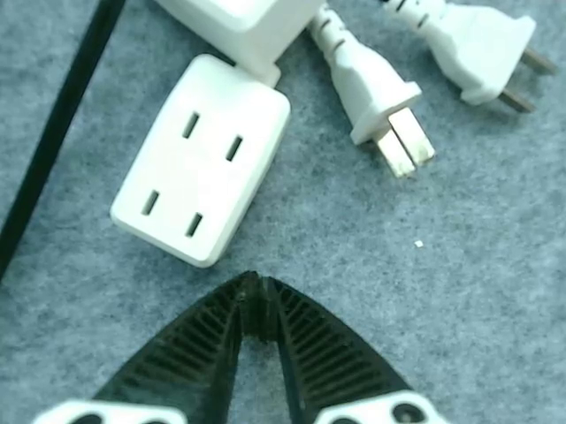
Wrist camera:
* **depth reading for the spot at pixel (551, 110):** 0.126 meters
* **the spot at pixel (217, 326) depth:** 0.098 meters
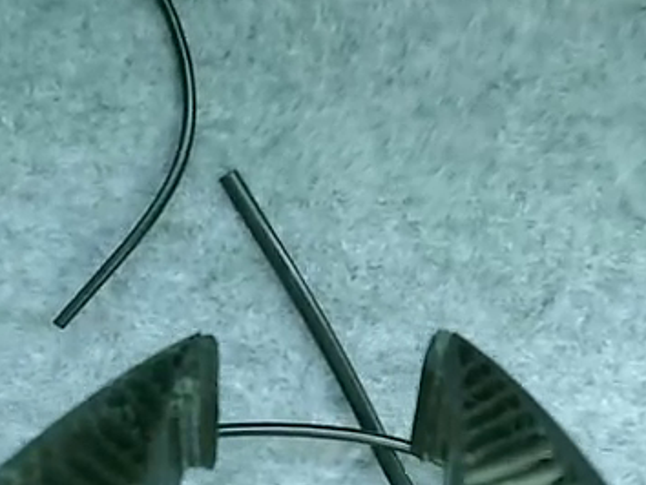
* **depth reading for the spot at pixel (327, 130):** 0.212 meters
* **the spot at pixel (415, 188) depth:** 0.216 meters
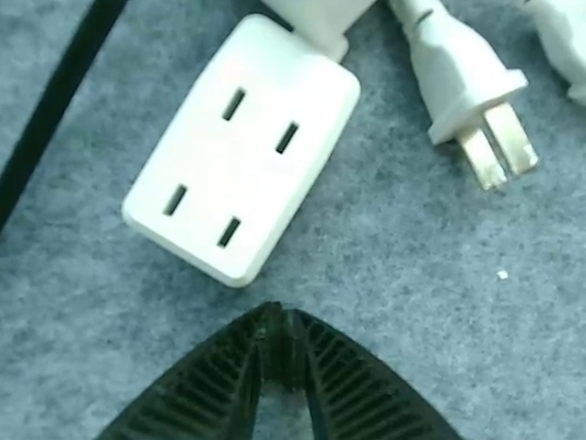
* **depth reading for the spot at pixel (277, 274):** 0.121 meters
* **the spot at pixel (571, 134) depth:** 0.119 meters
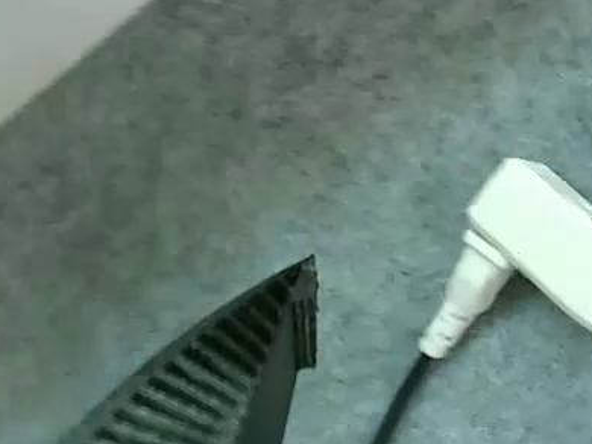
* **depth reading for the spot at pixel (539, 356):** 0.181 meters
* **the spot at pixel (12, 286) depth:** 0.268 meters
